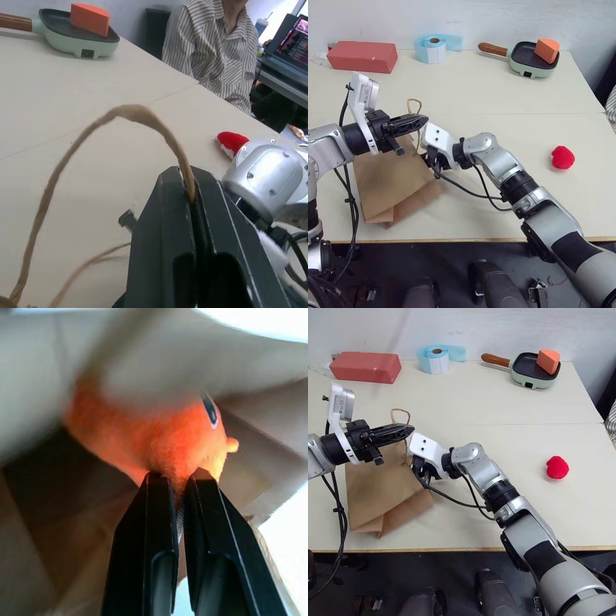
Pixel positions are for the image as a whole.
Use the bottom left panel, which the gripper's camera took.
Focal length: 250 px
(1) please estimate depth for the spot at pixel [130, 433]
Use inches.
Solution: 3.7 in
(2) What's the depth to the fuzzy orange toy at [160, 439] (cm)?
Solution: 8.8 cm
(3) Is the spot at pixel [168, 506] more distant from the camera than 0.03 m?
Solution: Yes
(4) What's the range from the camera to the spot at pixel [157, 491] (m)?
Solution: 0.076 m
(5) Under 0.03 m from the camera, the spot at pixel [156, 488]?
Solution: No
